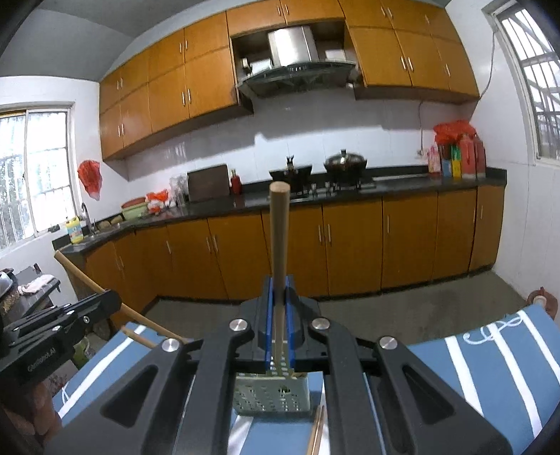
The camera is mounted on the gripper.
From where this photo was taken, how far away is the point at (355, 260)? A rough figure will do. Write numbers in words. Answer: One hundred thirty-five centimetres.
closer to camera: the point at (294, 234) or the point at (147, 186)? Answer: The point at (294, 234).
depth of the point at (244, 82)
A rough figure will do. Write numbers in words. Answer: One hundred twenty-four centimetres.
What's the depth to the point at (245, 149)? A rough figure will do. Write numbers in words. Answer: One hundred eighty centimetres.
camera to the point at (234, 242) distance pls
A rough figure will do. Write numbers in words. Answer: One hundred forty-three centimetres.
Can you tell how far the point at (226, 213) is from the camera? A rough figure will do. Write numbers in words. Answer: One hundred thirty-eight centimetres.
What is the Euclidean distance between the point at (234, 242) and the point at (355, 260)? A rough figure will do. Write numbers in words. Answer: Eighty centimetres.
